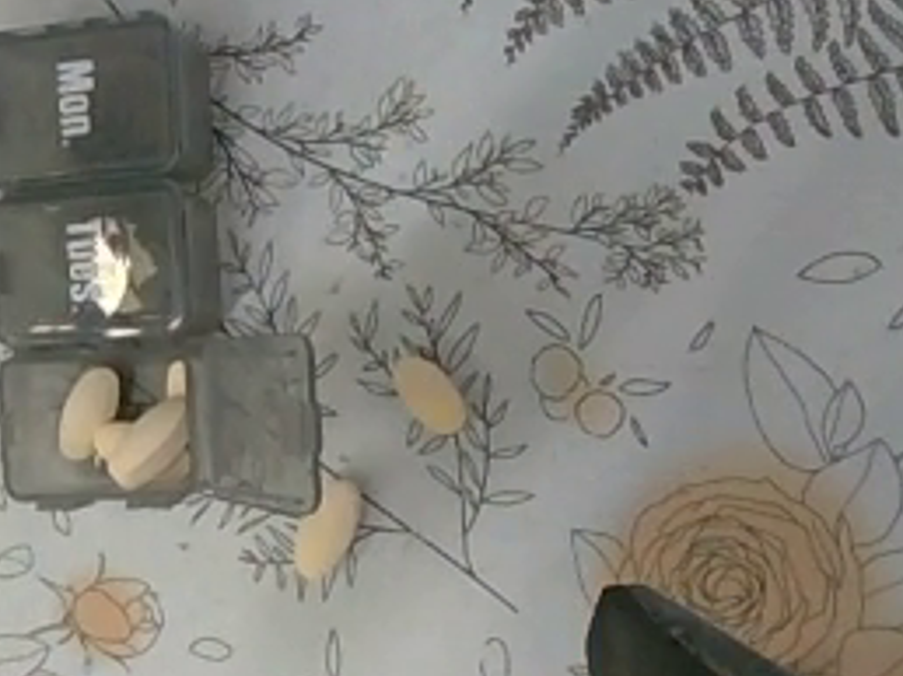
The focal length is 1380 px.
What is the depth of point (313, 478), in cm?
24.4
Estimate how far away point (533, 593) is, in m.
0.248
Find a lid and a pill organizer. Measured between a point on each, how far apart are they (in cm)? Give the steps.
Lid: at (253, 415), depth: about 24.0 cm
Pill organizer: at (99, 103), depth: about 24.1 cm
Offset across the image: about 6.1 cm
Depth offset = 24.1 - 24.0 = 0.1 cm
Straight-line distance = sqrt(offset across the image^2 + depth offset^2) = sqrt(6.1^2 + 0.1^2) = 6.1 cm
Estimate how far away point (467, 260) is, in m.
0.247
